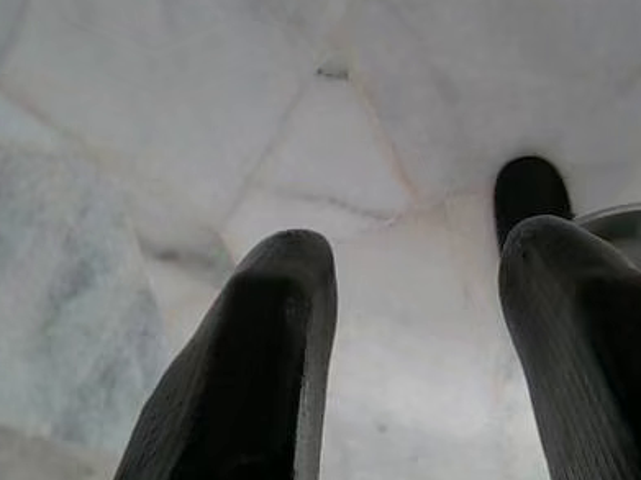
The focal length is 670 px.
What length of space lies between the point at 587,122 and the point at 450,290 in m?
0.214

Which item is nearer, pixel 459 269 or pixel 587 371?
pixel 587 371

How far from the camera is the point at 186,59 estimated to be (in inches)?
28.20

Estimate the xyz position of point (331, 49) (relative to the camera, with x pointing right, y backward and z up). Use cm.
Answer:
(1.2, -67.2, 19.5)

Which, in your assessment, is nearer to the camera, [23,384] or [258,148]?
[258,148]

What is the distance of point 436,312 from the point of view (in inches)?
26.65

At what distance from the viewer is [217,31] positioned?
2.306ft

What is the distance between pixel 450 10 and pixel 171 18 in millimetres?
299

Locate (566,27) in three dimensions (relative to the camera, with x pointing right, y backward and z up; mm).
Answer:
(236, -610, 205)

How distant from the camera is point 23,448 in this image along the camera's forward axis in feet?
2.812

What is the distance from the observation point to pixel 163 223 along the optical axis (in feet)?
2.453

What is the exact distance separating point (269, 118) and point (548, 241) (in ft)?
2.067

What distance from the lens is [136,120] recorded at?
2.433 ft

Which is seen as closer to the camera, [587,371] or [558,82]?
[587,371]

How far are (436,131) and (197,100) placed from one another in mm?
260

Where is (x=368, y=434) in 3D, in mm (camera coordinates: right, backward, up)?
(52, -714, -207)

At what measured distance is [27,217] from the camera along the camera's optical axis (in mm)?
798

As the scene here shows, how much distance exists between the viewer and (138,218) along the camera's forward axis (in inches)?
29.75

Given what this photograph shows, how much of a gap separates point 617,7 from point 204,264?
49.7 cm

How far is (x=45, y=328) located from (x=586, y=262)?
2.699 ft

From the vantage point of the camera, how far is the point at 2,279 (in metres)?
0.821

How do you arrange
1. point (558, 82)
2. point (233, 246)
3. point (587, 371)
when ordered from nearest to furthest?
point (587, 371) → point (558, 82) → point (233, 246)

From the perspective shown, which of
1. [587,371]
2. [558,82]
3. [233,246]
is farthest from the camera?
[233,246]
